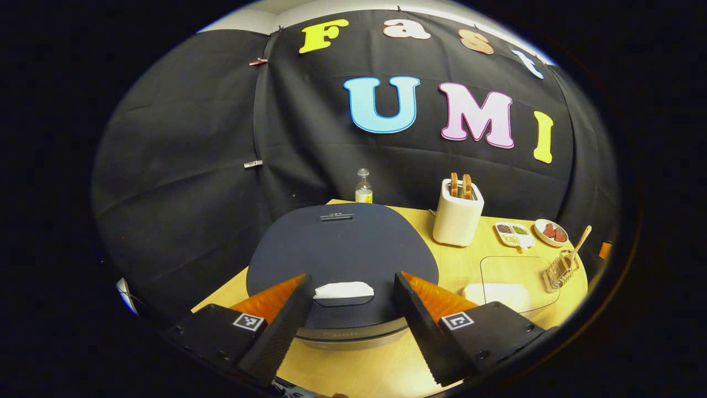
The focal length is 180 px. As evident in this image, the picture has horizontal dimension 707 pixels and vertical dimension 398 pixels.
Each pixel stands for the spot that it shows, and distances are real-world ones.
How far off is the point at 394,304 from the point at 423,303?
0.04m

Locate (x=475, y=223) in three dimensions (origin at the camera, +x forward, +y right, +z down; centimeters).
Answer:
(39.4, 33.0, 6.4)

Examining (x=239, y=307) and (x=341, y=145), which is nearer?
(x=239, y=307)

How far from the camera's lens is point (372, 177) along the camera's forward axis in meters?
0.79

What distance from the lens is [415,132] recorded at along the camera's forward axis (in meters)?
0.66

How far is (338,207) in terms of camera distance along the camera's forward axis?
0.27 m

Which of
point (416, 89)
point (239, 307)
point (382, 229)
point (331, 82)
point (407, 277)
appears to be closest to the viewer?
point (239, 307)

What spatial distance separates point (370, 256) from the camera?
6.91 inches

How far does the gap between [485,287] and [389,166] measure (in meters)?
0.64

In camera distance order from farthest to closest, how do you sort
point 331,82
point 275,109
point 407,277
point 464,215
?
point 275,109 → point 331,82 → point 464,215 → point 407,277

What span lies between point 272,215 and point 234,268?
0.42m

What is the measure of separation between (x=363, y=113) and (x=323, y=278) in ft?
2.47

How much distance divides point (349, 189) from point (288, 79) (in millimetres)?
764

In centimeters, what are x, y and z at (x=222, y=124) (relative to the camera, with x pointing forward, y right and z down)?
(58.2, -62.4, -42.2)

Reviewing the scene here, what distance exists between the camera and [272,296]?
10.0cm

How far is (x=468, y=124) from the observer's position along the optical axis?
568 mm

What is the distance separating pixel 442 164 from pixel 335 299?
2.399 feet

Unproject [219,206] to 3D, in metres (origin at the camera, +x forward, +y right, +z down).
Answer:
(0.647, -0.627, 0.022)

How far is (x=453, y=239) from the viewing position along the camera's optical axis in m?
0.43

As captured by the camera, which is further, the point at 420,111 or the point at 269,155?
the point at 269,155

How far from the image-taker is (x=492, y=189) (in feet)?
2.06

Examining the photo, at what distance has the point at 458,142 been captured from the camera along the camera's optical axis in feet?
2.03
